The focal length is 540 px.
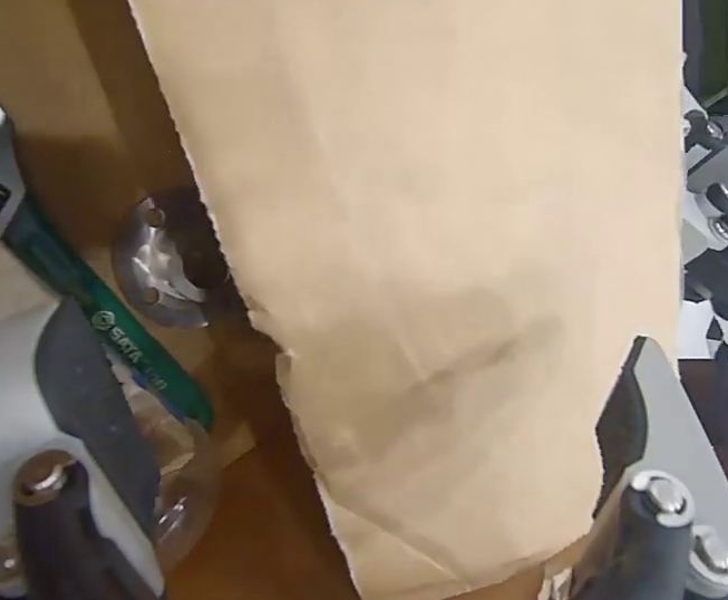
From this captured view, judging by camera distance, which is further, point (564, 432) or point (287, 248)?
point (564, 432)

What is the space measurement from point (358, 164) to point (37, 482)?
88 millimetres

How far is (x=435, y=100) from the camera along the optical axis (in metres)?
0.124

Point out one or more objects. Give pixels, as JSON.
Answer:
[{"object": "wrench", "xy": [47, 250]}]

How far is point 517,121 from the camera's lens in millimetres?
131

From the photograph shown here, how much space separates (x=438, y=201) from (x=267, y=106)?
0.046m

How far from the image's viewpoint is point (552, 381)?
0.157 metres

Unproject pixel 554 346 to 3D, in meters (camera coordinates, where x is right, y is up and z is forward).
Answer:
(0.055, -0.013, 0.154)

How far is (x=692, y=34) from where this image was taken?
3.244 feet

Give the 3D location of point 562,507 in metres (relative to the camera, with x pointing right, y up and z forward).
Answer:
(0.065, -0.068, 0.170)

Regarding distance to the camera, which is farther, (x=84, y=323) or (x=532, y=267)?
(x=532, y=267)

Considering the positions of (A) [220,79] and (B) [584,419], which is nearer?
(A) [220,79]

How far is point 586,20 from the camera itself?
12.9 centimetres

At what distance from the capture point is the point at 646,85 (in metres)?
0.140

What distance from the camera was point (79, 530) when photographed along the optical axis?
7.1 centimetres

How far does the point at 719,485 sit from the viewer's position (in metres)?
0.086

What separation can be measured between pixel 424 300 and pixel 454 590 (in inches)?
3.92

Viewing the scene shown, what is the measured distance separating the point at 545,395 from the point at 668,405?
0.059 meters
